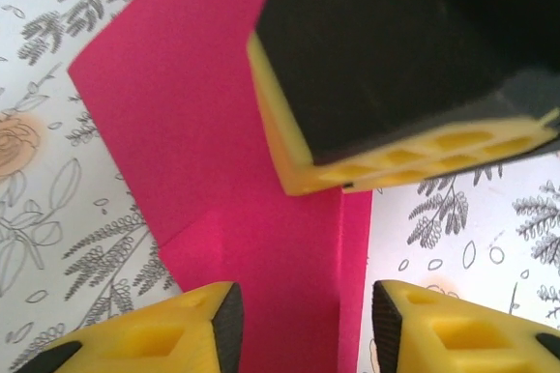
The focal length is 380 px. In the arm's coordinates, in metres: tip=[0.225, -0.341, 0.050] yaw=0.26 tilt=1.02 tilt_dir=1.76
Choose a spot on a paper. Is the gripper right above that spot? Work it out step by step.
Paper: at (515, 246)
Going straight down, the gripper lands at: (300, 310)
Gap right in the image ≈ 0.086 m
Gap up in the image ≈ 0.028 m
Image right, in the arm's axes = (cos(yaw), sin(yaw)) = (cos(0.26), sin(0.26)) = (0.966, 0.257)
Image up, in the arm's axes = (-sin(yaw), cos(yaw)) = (-0.257, 0.966)
Move = gap right * image right + gap up * image up = 0.086 * (0.966, 0.257) + 0.028 * (-0.257, 0.966) = (0.076, 0.049) m
New position = tip + move = (0.225, -0.341) + (0.076, 0.049) = (0.301, -0.292) m
Distance to move = sqrt(0.076^2 + 0.049^2) = 0.090 m
Lined up (within 0.02 m)? 0.090 >= 0.02, so no
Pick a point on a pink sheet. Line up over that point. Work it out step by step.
Pink sheet: at (162, 81)
Going straight down, the gripper lands at: (300, 310)
Gap right in the image ≈ -0.053 m
Gap up in the image ≈ 0.081 m
Image right, in the arm's axes = (cos(yaw), sin(yaw)) = (cos(0.26), sin(0.26)) = (0.966, 0.257)
Image up, in the arm's axes = (-sin(yaw), cos(yaw)) = (-0.257, 0.966)
Move = gap right * image right + gap up * image up = -0.053 * (0.966, 0.257) + 0.081 * (-0.257, 0.966) = (-0.072, 0.065) m
New position = tip + move = (0.225, -0.341) + (-0.072, 0.065) = (0.153, -0.276) m
Distance to move = sqrt((-0.072)^2 + 0.065^2) = 0.097 m
Already lined up (within 0.02 m)? 0.097 >= 0.02, so no
